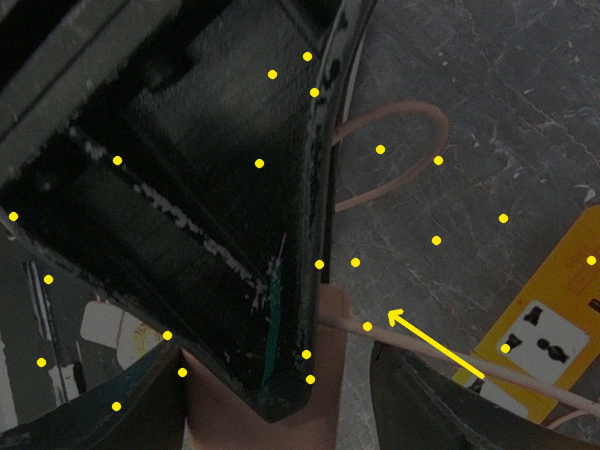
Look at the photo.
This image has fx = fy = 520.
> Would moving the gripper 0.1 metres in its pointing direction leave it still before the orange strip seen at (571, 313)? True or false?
False
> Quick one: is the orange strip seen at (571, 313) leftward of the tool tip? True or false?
False
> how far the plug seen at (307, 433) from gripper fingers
~0.028 metres
